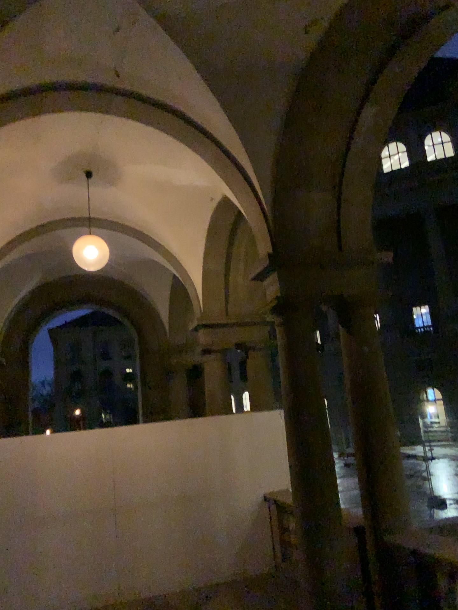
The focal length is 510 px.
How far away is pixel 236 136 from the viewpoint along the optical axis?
15.1 ft

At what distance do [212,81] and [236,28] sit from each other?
0.52 m

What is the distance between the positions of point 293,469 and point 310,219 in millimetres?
2290

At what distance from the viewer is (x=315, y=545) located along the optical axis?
13.9 ft

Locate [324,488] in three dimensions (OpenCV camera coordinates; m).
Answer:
(0.82, 1.62, 4.33)

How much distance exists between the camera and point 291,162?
4664 millimetres

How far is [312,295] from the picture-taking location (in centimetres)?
472

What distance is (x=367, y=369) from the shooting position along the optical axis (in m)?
4.74

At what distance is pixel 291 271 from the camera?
15.3ft

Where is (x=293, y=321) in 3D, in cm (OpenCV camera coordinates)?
(59, 21, 459)

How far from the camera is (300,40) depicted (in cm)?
384

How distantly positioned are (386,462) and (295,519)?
0.95 m

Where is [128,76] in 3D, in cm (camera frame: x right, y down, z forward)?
(-86, -194, 443)

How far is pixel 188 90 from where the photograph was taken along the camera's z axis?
4383mm

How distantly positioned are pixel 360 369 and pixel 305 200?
1.68m

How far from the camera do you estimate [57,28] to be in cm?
380

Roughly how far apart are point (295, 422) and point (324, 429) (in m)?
0.32

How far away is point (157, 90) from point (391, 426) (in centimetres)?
370
